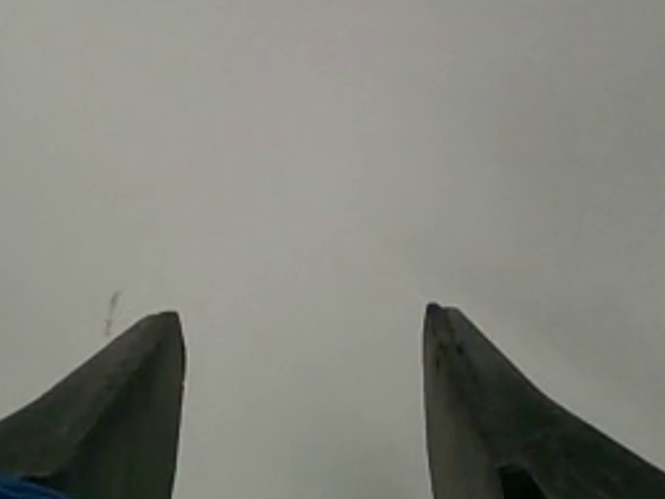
Prompt: What's the distance to point <92, 307> from the camera position?
(1) 11.8in
(2) 6.7in
Response: (1) 11.8in

Prompt: Report the depth value at point <383, 224>.
(1) 9.8in
(2) 3.5in
(3) 2.0in
(4) 5.8in
Response: (1) 9.8in

Prompt: So how far away from us is point <242, 3> in this picture?
(1) 5.7in
(2) 11.0in
Response: (2) 11.0in

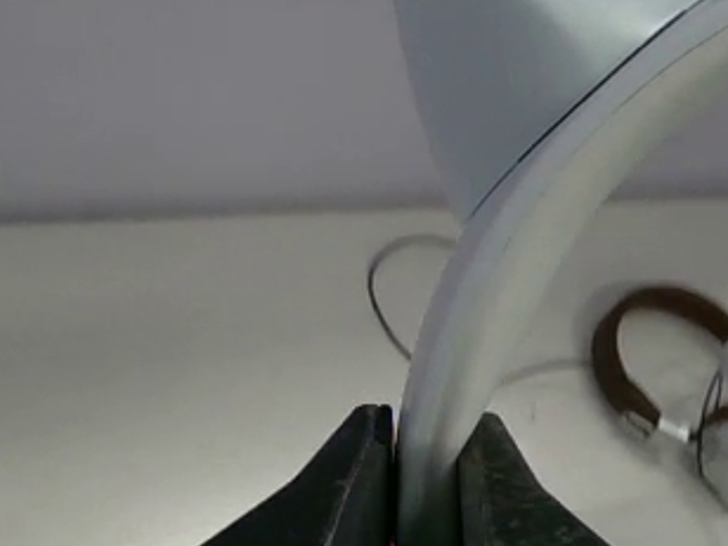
Prompt: What's the distance to point <291, 365> from the camera position?
(1) 52.1in
(2) 26.0in
Response: (2) 26.0in

Prompt: Report the depth value at point <471, 301>.
(1) 2.1in
(2) 4.6in
Response: (2) 4.6in

Prompt: So how far away from us is point <230, 211> in this picture?
(1) 42.8in
(2) 27.9in
(3) 11.8in
(4) 18.2in
Response: (2) 27.9in

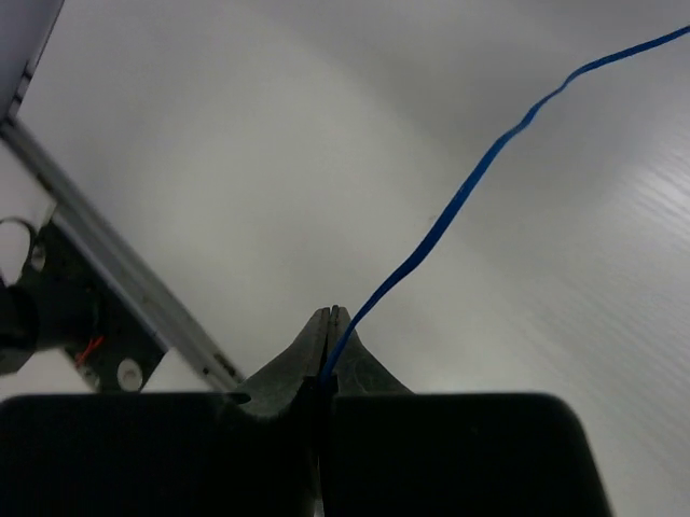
Prompt: What's the distance to point <348, 296> from the camera position?
(1) 11.9in
(2) 51.0in
(3) 5.7in
(4) 24.6in
Response: (1) 11.9in

Prompt: Report the depth value at point <94, 73>.
(1) 22.8in
(2) 15.6in
(3) 48.6in
(4) 33.3in
Response: (2) 15.6in

Prompt: So how far away from us is point <638, 416> in this picture?
(1) 5.5in
(2) 9.2in
(3) 3.2in
(4) 15.5in
Response: (2) 9.2in

